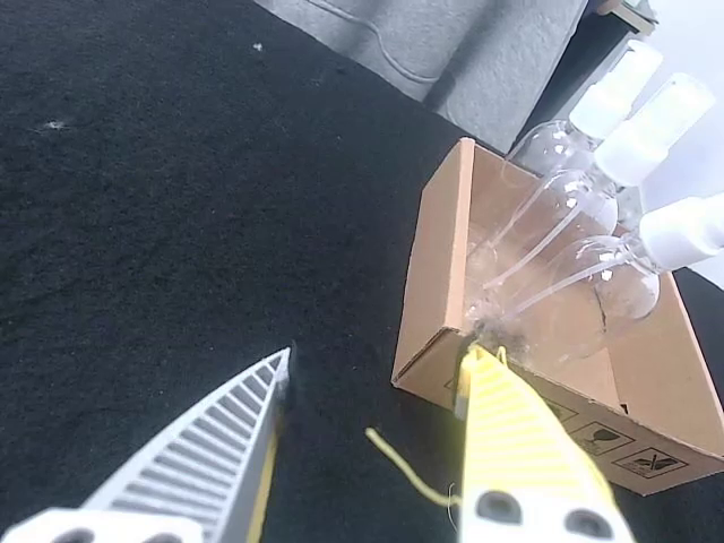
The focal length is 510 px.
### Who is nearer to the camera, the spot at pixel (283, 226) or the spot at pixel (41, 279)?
Of the spot at pixel (283, 226) and the spot at pixel (41, 279), the shallower in depth is the spot at pixel (41, 279).

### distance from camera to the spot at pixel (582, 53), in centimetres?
From the viewpoint of this photo, the spot at pixel (582, 53) is 124.2 cm away.

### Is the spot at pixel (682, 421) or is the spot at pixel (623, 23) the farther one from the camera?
Measured from the camera, the farther of the spot at pixel (682, 421) and the spot at pixel (623, 23) is the spot at pixel (623, 23).

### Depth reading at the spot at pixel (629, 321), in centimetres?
In this image, the depth of the spot at pixel (629, 321) is roughly 20.5 cm.

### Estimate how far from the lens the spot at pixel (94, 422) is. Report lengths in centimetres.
From the viewpoint of this photo, the spot at pixel (94, 422) is 17.2 cm away.

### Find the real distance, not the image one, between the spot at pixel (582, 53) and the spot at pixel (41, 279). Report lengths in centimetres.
The spot at pixel (582, 53) and the spot at pixel (41, 279) sit about 135.0 cm from each other.

